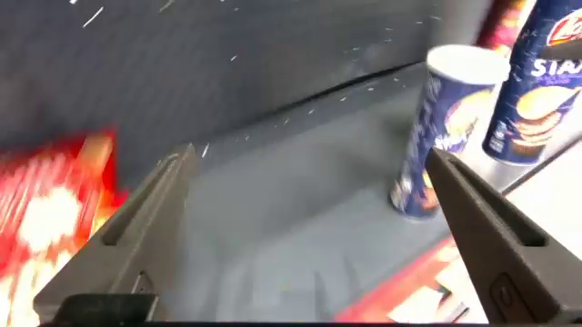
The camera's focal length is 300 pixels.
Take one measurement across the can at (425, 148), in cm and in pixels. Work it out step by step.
Physical size ≈ 20.5 cm
Opposite edges: (395, 208), (476, 47)
Size in the image = √((476 - 395)² + (208 - 47)²) = 180 px
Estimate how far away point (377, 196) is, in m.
0.418
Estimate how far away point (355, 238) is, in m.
0.369
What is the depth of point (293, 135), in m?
0.514
